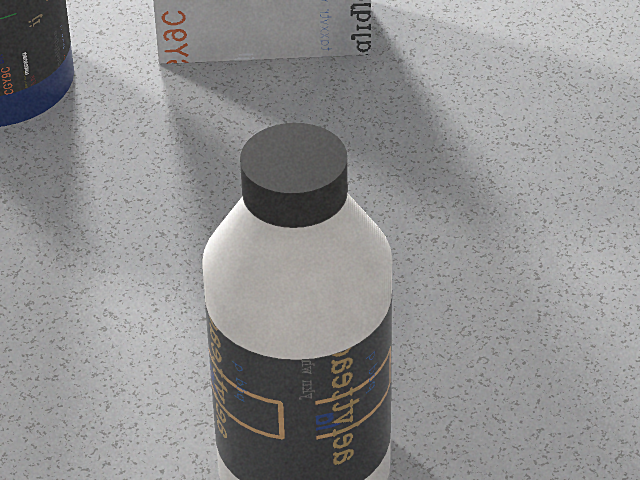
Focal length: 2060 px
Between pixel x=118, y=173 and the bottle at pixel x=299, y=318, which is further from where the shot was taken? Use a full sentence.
Looking at the bottle at pixel x=299, y=318 and pixel x=118, y=173, the one further back is pixel x=118, y=173.

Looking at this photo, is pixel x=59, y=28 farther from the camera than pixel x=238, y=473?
yes

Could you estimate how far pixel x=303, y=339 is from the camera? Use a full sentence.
The picture puts pixel x=303, y=339 at a depth of 0.584 m.

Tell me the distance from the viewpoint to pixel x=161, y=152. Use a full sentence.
Seen from the camera, pixel x=161, y=152 lies at a depth of 0.776 m.

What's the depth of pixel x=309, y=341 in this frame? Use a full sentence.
Looking through the camera, pixel x=309, y=341 is about 0.585 m away.

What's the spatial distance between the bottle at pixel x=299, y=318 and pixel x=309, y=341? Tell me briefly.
Straight-line distance, the bottle at pixel x=299, y=318 to pixel x=309, y=341: 0.009 m.

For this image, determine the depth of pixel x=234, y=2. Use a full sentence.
Pixel x=234, y=2 is at a depth of 0.795 m.

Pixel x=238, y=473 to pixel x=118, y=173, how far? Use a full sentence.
distance from pixel x=238, y=473 to pixel x=118, y=173 is roughly 0.170 m

